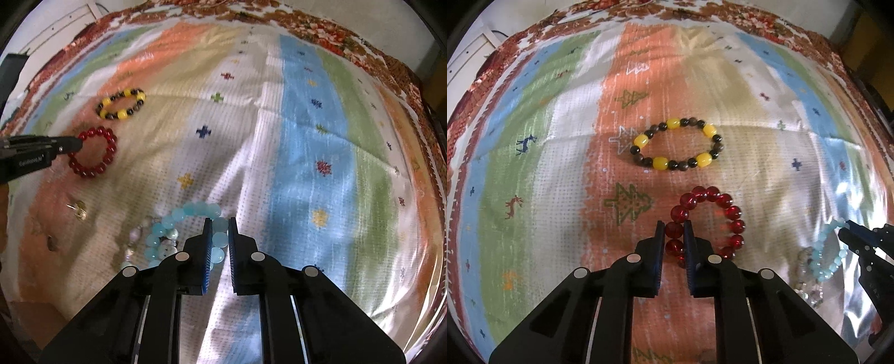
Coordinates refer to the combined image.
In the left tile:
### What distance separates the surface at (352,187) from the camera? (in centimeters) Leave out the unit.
16.8

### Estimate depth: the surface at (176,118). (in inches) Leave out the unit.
7.4

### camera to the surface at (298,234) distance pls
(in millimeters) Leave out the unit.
145

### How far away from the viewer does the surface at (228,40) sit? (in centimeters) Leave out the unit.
29.1

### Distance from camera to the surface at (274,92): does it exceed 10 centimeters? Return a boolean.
true

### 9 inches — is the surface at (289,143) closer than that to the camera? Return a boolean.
true

